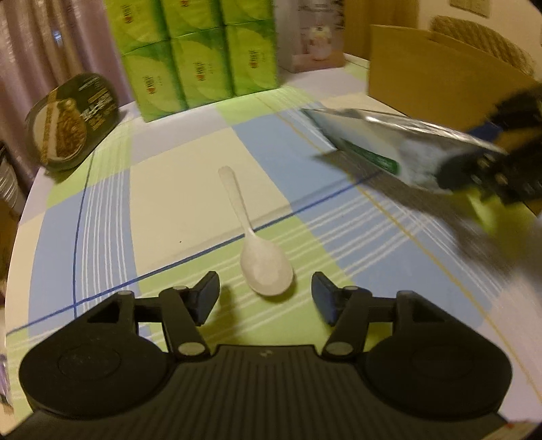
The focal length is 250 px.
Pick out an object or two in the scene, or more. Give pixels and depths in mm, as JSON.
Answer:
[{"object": "cardboard box", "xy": [436, 73], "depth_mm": 232}, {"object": "dark instant-meal tray", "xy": [73, 121], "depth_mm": 291}, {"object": "white plastic spoon", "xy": [261, 264], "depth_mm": 173}, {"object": "counter", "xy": [189, 189], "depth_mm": 248}]

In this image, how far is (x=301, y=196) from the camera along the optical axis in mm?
228

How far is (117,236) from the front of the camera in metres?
0.213

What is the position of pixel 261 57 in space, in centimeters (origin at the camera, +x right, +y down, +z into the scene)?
(-0.8, -25.9, 35.6)

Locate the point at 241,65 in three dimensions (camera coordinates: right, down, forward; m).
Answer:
(-0.041, -0.244, 0.357)

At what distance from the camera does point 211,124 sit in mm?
337

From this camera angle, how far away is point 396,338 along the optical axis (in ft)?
0.195

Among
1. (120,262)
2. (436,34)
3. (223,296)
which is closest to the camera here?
(223,296)

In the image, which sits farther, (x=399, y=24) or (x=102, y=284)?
(x=399, y=24)

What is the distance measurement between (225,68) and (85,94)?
0.804ft

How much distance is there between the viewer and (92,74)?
317 mm

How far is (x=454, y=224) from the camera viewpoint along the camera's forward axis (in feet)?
0.614

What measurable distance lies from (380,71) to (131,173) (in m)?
0.387

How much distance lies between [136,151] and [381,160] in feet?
0.998

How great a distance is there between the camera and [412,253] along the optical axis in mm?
176

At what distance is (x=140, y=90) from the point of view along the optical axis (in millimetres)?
328

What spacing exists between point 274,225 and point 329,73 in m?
0.406

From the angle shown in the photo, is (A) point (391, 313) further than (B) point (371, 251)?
No
